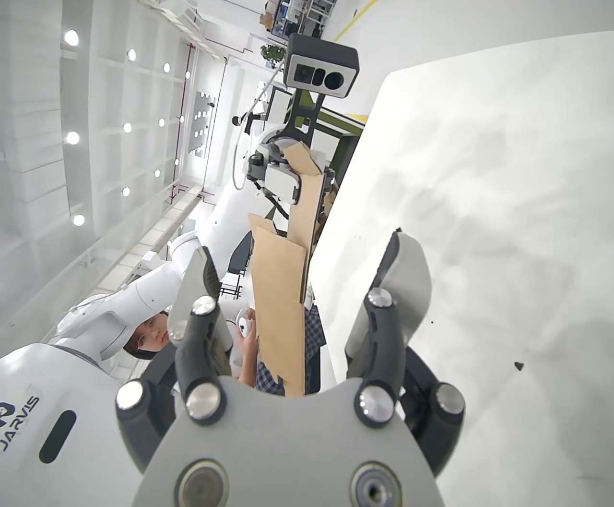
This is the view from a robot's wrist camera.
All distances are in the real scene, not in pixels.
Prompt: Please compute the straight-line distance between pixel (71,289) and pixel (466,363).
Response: 597 centimeters

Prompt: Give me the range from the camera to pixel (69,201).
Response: 379 centimeters

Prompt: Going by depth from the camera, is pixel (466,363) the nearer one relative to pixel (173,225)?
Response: yes

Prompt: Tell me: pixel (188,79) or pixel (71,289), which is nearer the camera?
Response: pixel (71,289)

